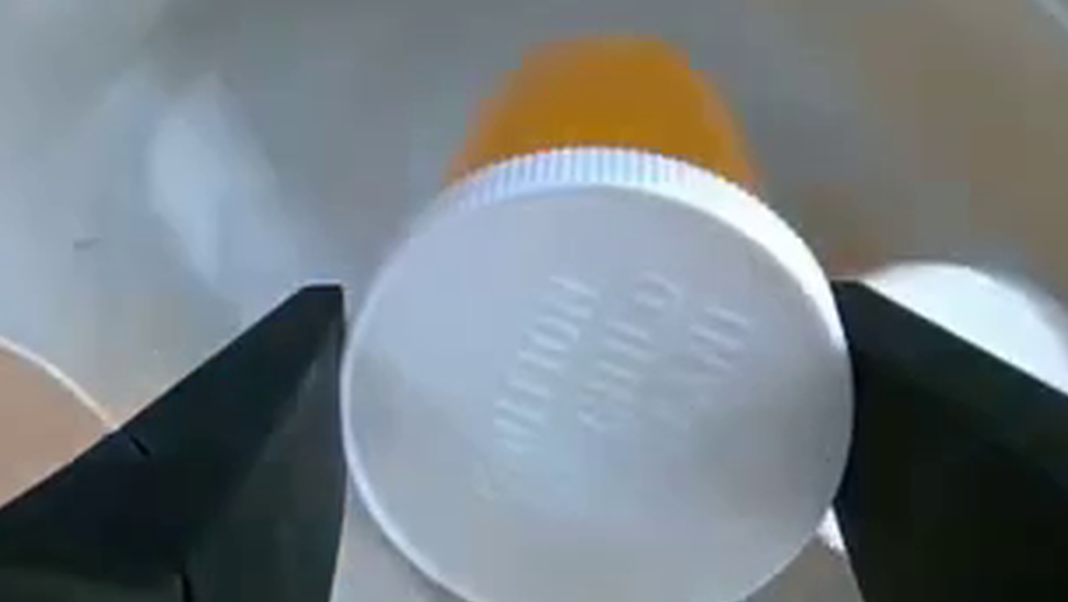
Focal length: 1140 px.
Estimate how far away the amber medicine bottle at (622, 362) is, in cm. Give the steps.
Actual span ≈ 4.0 cm
Endpoints: (415, 228), (832, 498)
Span in the image = √((832 - 415)² + (498 - 228)²) = 497 px
Depth = focal length · actual span / span in the image = 1140 · 4.0 / 497 = 9.2 cm
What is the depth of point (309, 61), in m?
0.219
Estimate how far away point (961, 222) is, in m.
0.221
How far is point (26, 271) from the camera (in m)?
0.183
